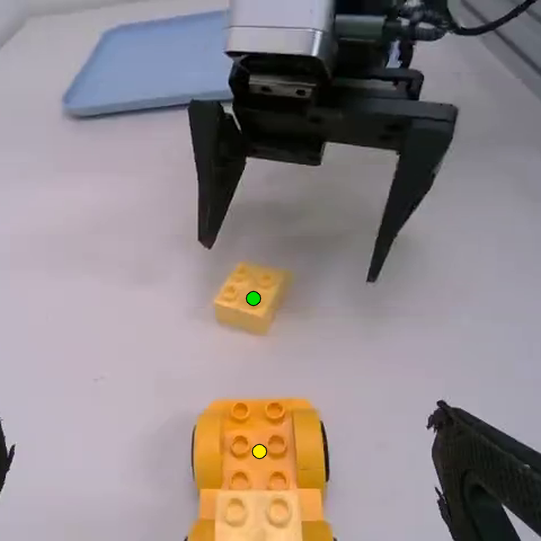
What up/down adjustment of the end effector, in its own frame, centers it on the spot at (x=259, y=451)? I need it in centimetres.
About 8.1 centimeters down.
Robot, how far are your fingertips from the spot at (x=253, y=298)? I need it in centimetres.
Around 16.5 centimeters to the spot at (x=253, y=298).
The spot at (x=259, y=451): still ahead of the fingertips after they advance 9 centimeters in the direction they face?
no
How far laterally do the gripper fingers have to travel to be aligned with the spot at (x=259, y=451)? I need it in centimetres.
That's 1.8 centimeters to the right.
